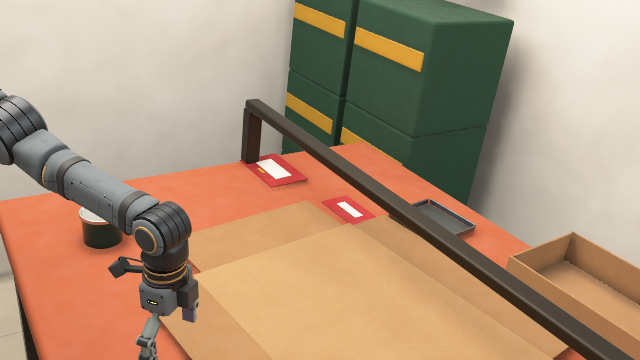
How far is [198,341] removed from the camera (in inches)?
45.40

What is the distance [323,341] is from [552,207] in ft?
4.858

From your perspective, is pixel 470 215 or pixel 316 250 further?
pixel 470 215

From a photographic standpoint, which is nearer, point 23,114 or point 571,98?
point 23,114

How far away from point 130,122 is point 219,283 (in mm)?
1354

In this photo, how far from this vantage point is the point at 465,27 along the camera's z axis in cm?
199.5

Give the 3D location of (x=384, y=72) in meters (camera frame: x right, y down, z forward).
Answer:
(0.242, -0.403, 2.154)

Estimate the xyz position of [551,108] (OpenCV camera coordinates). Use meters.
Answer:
(0.906, -0.280, 2.249)

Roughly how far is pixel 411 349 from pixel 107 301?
2.161 feet

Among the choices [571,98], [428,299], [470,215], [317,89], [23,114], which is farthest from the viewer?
[317,89]

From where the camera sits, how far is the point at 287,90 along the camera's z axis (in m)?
2.757

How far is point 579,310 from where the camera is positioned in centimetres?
128.8

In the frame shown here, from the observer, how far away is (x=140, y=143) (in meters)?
2.522

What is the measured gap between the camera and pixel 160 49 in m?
2.388

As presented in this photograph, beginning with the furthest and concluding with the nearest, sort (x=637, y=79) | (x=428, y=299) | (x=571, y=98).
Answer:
(x=571, y=98) → (x=637, y=79) → (x=428, y=299)

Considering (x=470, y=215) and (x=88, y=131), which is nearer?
(x=470, y=215)

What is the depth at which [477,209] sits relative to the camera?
8.699 ft

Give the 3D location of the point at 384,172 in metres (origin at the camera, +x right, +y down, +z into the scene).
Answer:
(0.224, -0.026, 1.997)

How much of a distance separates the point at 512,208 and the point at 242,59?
1.370 meters

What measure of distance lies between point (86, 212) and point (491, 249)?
108.2 cm

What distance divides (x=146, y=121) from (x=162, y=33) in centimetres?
38.6

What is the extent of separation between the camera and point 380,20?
212.5 cm

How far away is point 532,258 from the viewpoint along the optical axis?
1487 mm
